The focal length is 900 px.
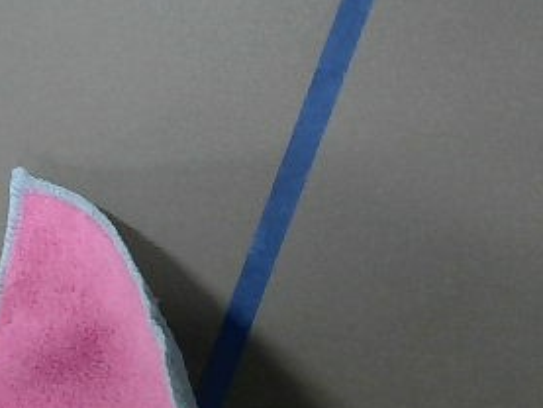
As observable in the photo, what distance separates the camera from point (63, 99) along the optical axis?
0.33 m

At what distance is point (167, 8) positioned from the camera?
319 millimetres

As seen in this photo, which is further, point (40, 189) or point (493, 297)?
point (40, 189)

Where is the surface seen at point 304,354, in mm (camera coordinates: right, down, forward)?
(11, 49, 296)

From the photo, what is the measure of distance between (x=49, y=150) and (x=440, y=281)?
15.0 centimetres

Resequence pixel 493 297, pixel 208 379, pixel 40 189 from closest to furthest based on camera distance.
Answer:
pixel 493 297 → pixel 208 379 → pixel 40 189

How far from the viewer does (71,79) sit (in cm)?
33.2

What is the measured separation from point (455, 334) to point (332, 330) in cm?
3.8

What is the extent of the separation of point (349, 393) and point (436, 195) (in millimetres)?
68

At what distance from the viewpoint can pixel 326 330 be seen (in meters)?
0.29

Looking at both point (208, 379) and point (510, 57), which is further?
point (208, 379)

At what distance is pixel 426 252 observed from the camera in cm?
28.4

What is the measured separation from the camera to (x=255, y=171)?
30.5 centimetres

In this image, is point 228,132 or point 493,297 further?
point 228,132

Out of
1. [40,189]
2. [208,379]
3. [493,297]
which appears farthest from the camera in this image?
[40,189]

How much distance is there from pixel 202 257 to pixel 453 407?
3.73 inches

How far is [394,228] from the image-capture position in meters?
0.29

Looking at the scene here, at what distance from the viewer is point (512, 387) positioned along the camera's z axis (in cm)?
27.4

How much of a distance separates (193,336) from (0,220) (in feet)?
0.30

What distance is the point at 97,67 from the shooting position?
328mm

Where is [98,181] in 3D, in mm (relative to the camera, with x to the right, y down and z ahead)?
(-63, -8, 327)

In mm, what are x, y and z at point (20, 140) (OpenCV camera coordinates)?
(-96, -25, 339)

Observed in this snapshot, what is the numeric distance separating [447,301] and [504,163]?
4.4 cm
